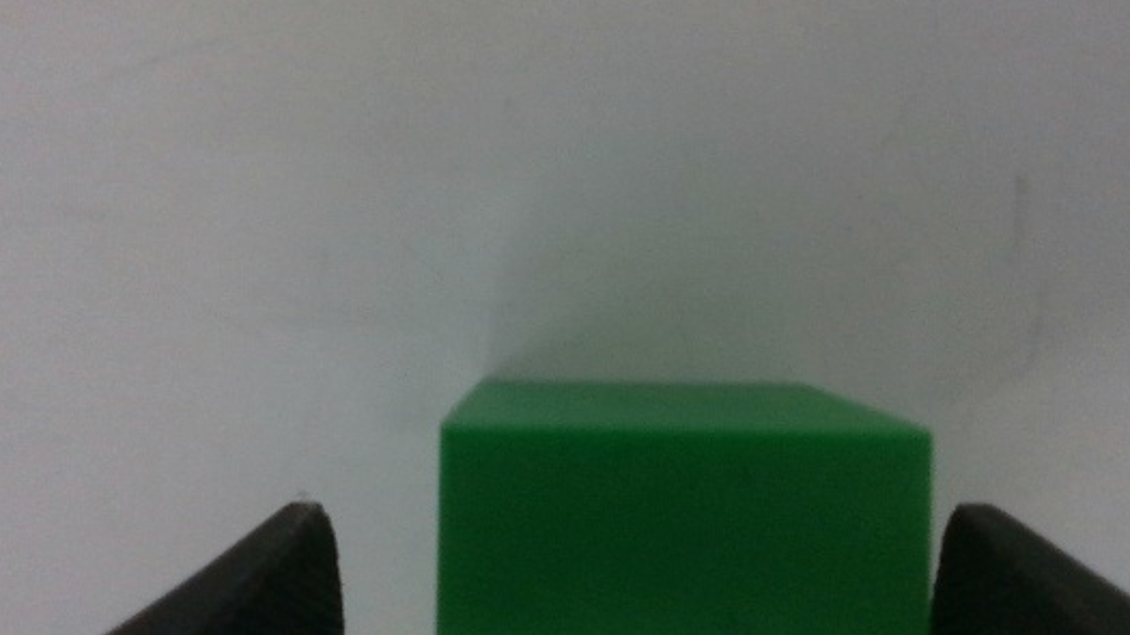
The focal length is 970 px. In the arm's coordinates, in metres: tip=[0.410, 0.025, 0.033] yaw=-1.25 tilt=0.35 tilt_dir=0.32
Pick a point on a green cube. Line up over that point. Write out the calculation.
Green cube: at (685, 519)
Where the gripper would land: (638, 582)
Offset right in the image ~ 0.004 m
Offset up in the image ~ 0.011 m
Image right, in the arm's axes = (cos(yaw), sin(yaw)) = (cos(-1.25), sin(-1.25)) = (0.315, -0.949)
Image up, in the arm's axes = (-sin(yaw), cos(yaw)) = (0.949, 0.315)
Move = offset right * image right + offset up * image up = 0.004 * (0.315, -0.949) + 0.011 * (0.949, 0.315) = (0.012, 0.000) m
Target = tip + move = (0.410, 0.025) + (0.012, 0.000) = (0.422, 0.025) m
Length of the move = sqrt(0.012**2 + 0.000**2) = 0.012 m
Already lined up (within 0.02 m)? 0.012 < 0.02, so yes
